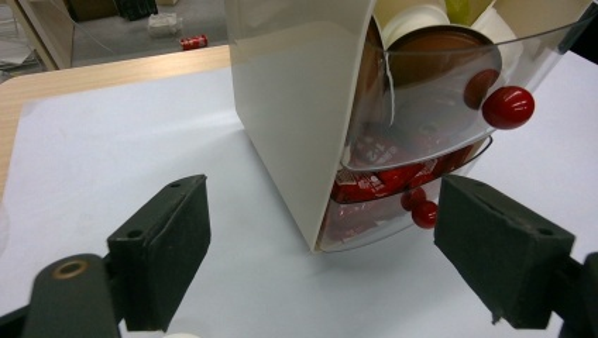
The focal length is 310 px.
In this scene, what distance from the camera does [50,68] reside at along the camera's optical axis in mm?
1364

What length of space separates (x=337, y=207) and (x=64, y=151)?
25.6cm

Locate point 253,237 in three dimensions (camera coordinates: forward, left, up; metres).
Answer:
(0.227, 0.034, -0.051)

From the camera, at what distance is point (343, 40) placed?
3.99 inches

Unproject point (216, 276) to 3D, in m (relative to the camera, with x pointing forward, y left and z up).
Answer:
(0.206, 0.056, -0.073)

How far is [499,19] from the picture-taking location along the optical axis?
0.156m

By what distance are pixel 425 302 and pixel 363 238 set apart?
5.9cm

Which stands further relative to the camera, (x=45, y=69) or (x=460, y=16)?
(x=45, y=69)

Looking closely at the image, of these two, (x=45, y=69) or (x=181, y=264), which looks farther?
(x=45, y=69)

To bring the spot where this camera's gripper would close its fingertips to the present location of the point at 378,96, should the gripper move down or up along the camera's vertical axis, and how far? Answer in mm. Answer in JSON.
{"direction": "up", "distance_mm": 35}

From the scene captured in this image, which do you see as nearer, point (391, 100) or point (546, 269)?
point (546, 269)

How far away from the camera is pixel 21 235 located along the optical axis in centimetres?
21.7

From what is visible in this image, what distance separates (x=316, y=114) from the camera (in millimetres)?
137

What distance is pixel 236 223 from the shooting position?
23.4 centimetres

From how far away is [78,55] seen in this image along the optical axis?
1.524 metres

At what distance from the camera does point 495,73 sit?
0.393 ft

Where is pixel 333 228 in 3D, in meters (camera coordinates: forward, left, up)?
(0.181, -0.020, -0.035)

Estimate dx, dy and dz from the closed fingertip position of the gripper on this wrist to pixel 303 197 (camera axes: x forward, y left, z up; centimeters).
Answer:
(7.1, 0.7, -1.0)

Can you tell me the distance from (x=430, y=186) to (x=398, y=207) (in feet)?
0.080

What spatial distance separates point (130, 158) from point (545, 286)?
28.9cm

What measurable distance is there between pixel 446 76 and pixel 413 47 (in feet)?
0.095

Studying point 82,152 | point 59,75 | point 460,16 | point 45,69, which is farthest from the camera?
point 45,69

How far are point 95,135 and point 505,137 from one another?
1.355 ft

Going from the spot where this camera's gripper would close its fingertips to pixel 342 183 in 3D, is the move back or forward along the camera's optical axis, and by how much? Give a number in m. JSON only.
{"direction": "forward", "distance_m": 0.047}

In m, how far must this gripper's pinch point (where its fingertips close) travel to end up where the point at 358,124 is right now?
0.030

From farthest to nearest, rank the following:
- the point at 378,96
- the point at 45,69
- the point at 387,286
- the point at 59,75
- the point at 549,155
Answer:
the point at 45,69
the point at 59,75
the point at 549,155
the point at 387,286
the point at 378,96

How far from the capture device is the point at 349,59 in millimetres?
102
